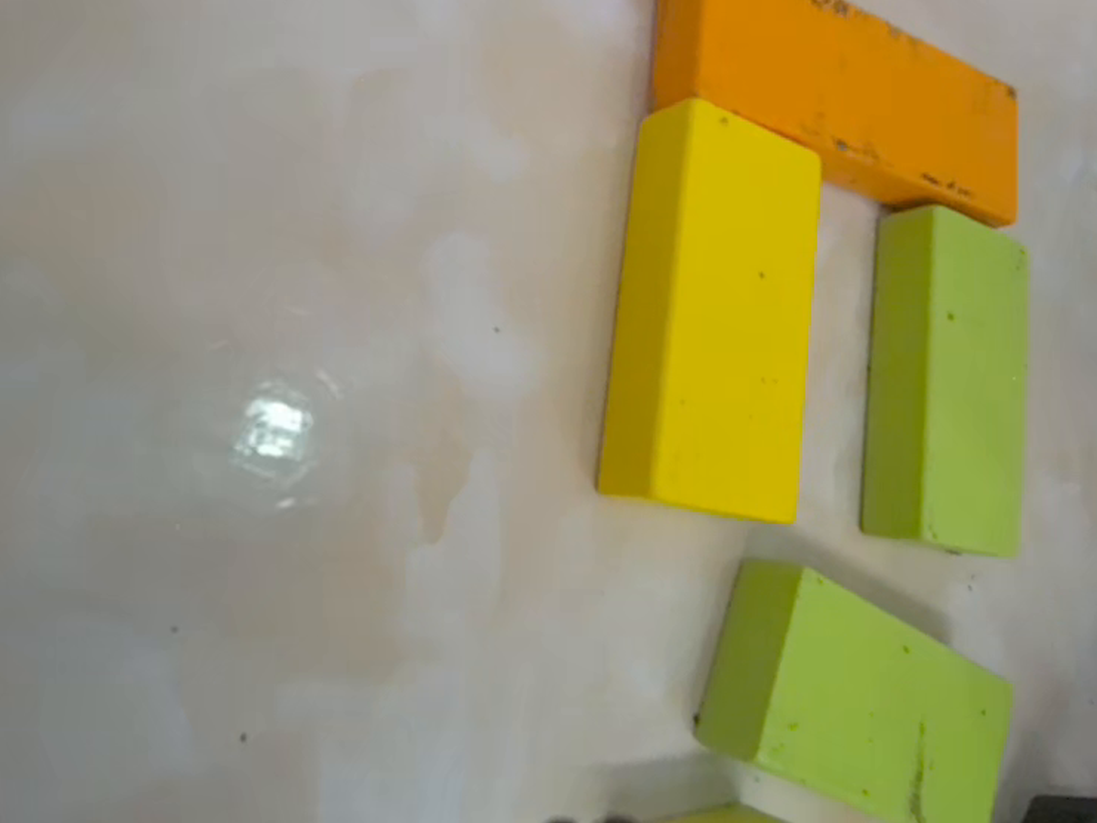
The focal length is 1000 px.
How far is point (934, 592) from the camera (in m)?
0.201
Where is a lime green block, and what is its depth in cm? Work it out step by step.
Location: (838, 700)
Edge pixels: (828, 795), (899, 621)
Apparent size = sqrt((899 - 828)^2 + (795 - 621)^2) = 188 px
True size: about 2.9 cm
Depth = focal length * true size / apparent size = 1000 * 2.9 / 188 = 15.4 cm
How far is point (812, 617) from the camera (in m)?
0.162
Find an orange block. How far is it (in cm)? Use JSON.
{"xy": [908, 122], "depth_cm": 18.8}
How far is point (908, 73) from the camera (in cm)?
19.0
